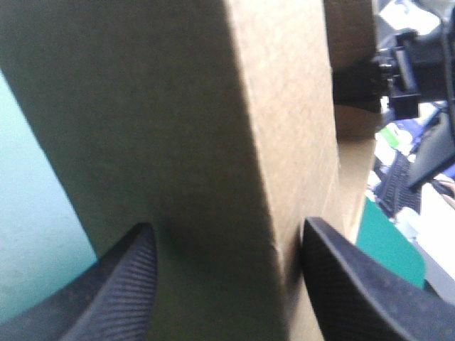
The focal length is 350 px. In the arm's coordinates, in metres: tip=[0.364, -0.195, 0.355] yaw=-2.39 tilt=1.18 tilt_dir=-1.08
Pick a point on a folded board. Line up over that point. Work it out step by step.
Folded board: at (178, 106)
Going straight down, the gripper lands at: (229, 245)
Error right in the image ~ -0.038 m
Error up in the image ~ 0.015 m
Image right, in the arm's axes = (cos(yaw), sin(yaw)) = (cos(-2.39), sin(-2.39)) = (-0.731, -0.683)
Image up, in the arm's axes = (-sin(yaw), cos(yaw)) = (0.683, -0.731)
Move = error right * image right + error up * image up = -0.038 * (-0.731, -0.683) + 0.015 * (0.683, -0.731) = (0.038, 0.015) m
New position = tip + move = (0.364, -0.195) + (0.038, 0.015) = (0.402, -0.180) m
Distance to move = sqrt(0.038**2 + 0.015**2) = 0.041 m
Already lined up (within 0.02 m)? 0.041 >= 0.02, so no
